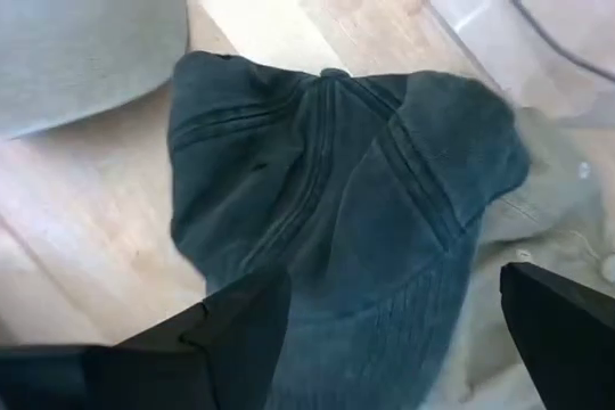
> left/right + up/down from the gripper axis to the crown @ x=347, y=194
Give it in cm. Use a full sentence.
For the TCP to aim directly at the crown, the required in-plane correction is 1.6 centimetres left and 0.6 centimetres up.
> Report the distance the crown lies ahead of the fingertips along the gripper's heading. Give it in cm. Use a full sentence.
The remaining forward travel before the fingers are even with the crown is 5.3 centimetres.
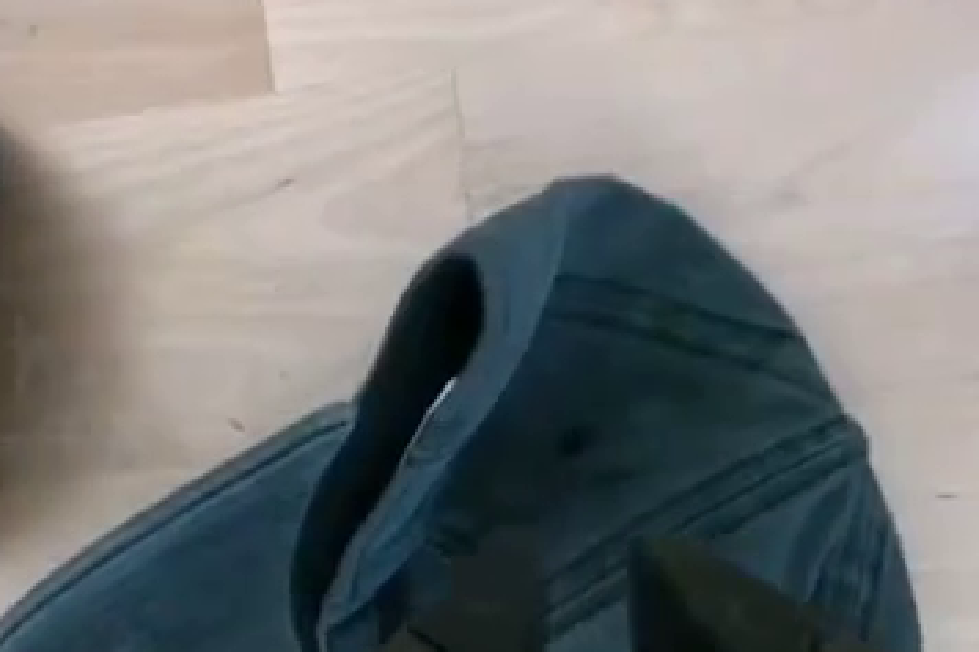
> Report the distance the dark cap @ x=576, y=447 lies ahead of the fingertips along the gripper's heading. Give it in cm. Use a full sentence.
The remaining forward travel before the fingers are even with the dark cap @ x=576, y=447 is 11.0 centimetres.
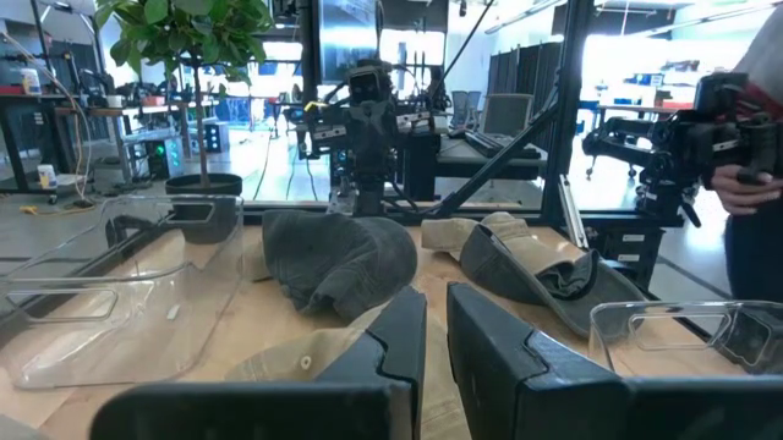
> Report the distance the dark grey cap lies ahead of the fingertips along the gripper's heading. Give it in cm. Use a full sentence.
The remaining forward travel before the fingers are even with the dark grey cap is 31.4 centimetres.
